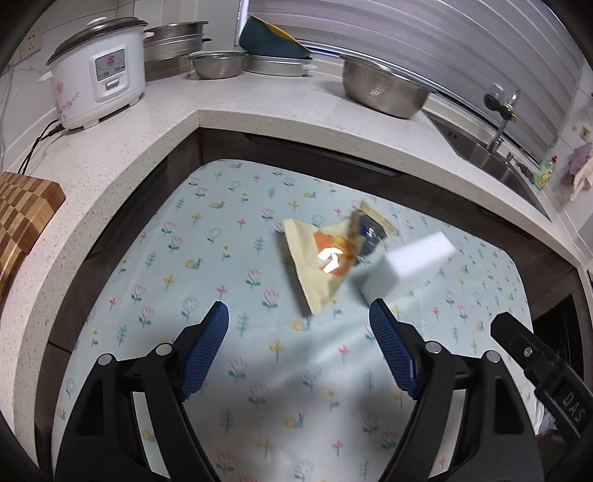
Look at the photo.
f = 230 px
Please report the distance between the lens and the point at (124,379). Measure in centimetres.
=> About 5.6 centimetres
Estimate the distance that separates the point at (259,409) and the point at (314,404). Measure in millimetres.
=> About 49 millimetres
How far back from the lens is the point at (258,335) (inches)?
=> About 8.0 inches
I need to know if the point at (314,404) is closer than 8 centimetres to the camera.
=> No
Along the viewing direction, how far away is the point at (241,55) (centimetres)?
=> About 48.9 centimetres
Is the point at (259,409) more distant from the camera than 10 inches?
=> No
